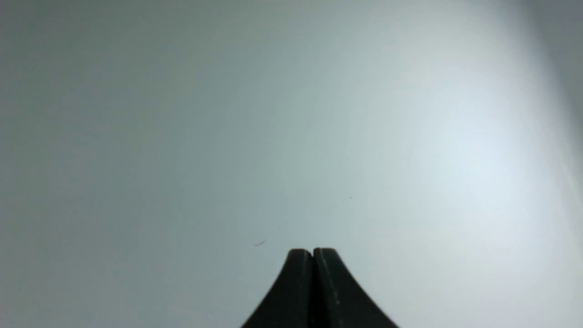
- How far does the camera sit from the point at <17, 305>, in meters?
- 0.319 meters
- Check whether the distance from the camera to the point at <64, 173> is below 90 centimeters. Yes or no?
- yes
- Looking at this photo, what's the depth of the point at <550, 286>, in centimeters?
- 45.5 centimeters
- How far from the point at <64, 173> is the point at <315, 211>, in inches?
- 8.8 inches
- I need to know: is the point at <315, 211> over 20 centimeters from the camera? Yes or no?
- yes
